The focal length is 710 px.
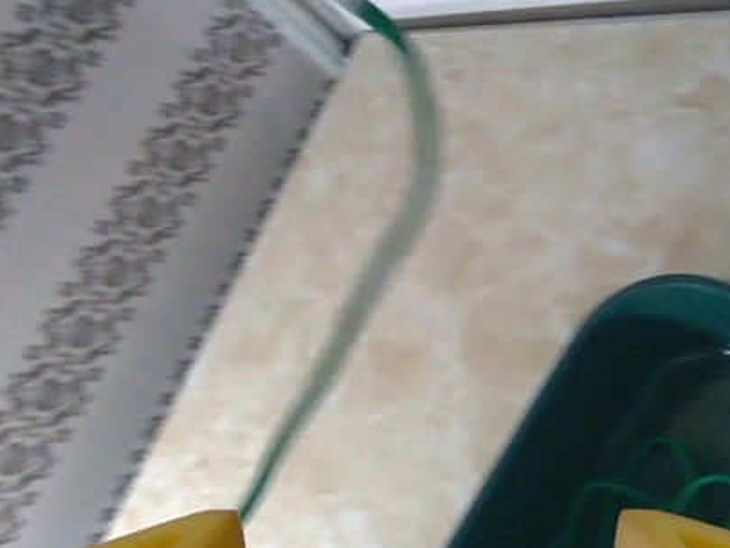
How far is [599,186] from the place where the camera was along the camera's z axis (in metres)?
0.424

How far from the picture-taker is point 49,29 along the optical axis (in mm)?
579

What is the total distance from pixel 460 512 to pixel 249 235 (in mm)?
412

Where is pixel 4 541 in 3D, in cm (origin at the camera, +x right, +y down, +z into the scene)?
(-31.0, 23.1, 63.3)

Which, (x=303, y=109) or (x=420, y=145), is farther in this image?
(x=303, y=109)

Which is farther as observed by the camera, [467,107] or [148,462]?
[148,462]

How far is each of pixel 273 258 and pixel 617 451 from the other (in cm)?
35.9

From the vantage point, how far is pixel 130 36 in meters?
0.619

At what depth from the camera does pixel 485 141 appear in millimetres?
507

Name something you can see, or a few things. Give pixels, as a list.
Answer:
- blurred green cable [404,233]

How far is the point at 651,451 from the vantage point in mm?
336

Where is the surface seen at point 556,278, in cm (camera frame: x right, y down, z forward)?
(11.5, 0.3, 41.8)

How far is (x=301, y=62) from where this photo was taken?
730mm

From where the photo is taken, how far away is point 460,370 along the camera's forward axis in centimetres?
43.7

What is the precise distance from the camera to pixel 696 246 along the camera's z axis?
1.201ft

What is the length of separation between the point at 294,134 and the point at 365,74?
0.408 ft

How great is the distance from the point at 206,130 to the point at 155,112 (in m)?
0.051

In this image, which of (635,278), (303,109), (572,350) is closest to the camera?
(572,350)
